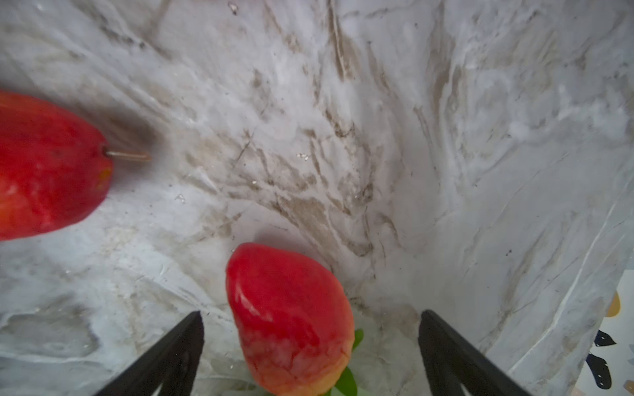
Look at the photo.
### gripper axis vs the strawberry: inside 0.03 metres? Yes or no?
Yes

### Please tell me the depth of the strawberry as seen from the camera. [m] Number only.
0.093

